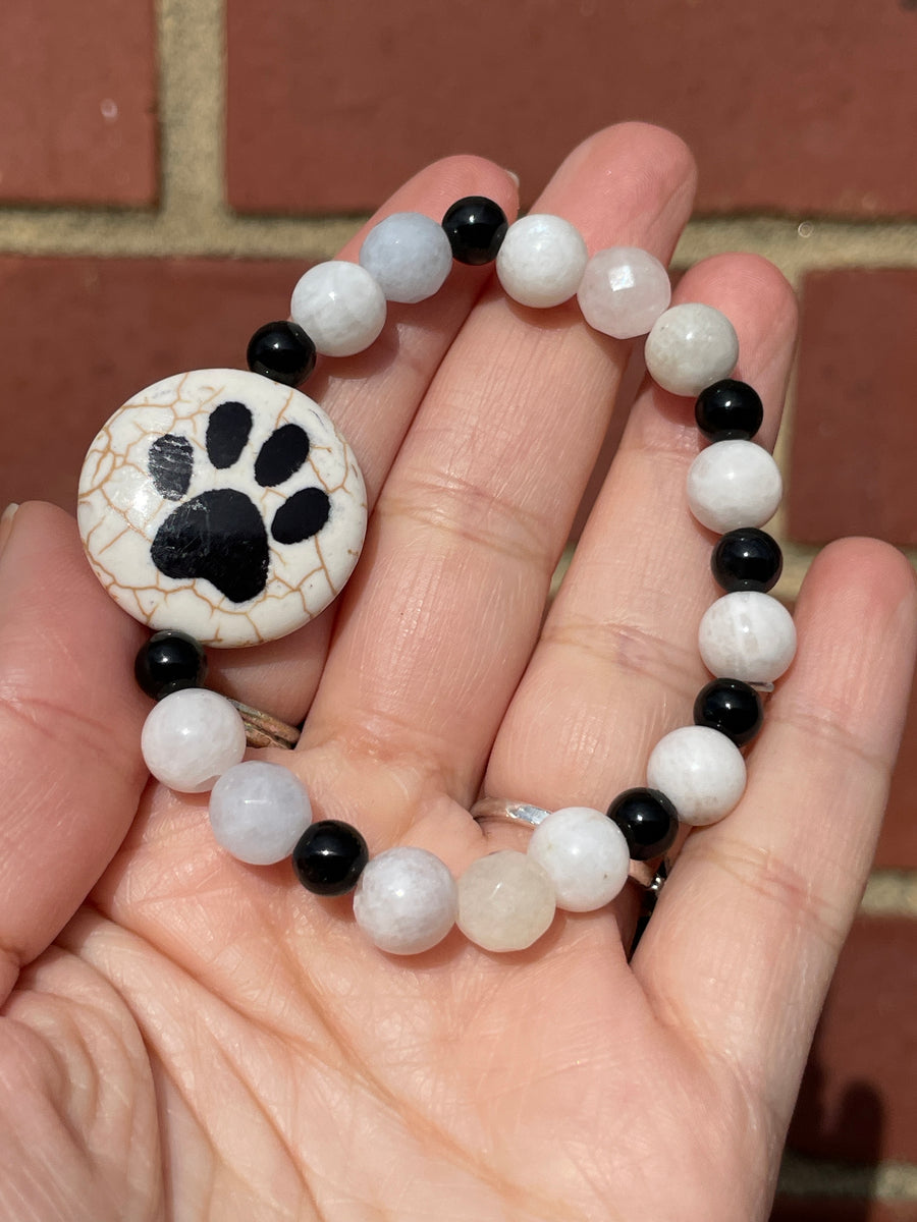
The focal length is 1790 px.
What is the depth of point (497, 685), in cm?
18.1
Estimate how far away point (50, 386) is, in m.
0.204
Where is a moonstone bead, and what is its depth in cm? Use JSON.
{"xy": [192, 739], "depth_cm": 16.6}
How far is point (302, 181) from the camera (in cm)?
20.0
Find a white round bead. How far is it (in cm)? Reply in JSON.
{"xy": [581, 856], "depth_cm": 16.8}
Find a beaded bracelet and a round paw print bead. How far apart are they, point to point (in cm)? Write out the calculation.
Beaded bracelet: at (311, 539), depth ≈ 17.7 cm
Round paw print bead: at (221, 506), depth ≈ 17.5 cm
Gap in the image plane ≈ 0.9 cm
Depth gap = 17.7 - 17.5 = 0.2 cm
Total distance = √(gap in the image plane² + depth gap²) = √(0.9² + 0.2²) = 0.9 cm
